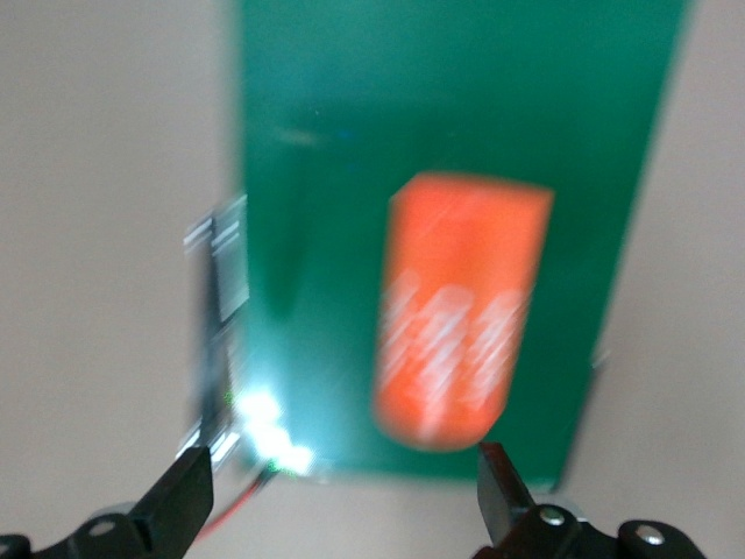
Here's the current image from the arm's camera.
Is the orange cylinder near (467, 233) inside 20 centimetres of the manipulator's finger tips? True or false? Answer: true
